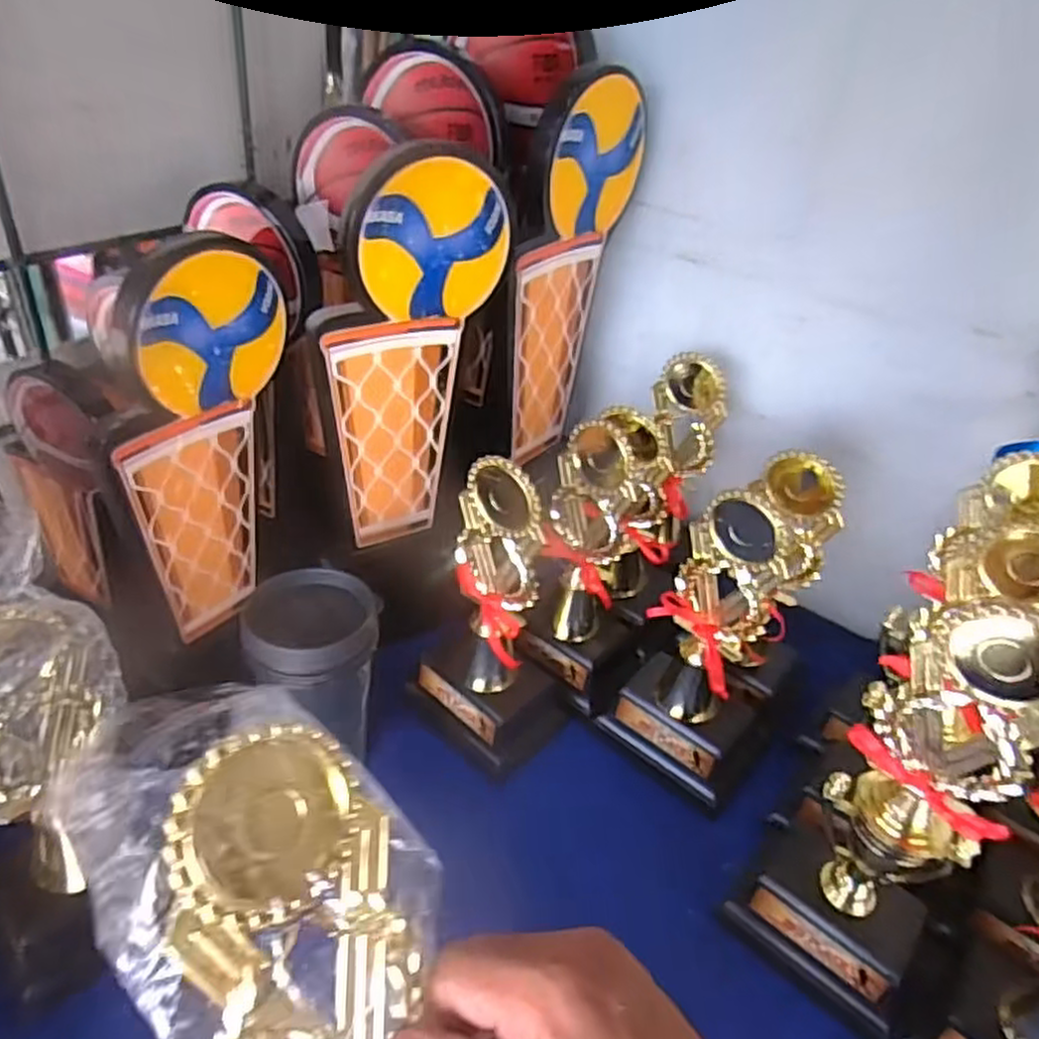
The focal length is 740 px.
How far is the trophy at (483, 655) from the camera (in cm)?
56.1
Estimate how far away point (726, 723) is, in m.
0.51
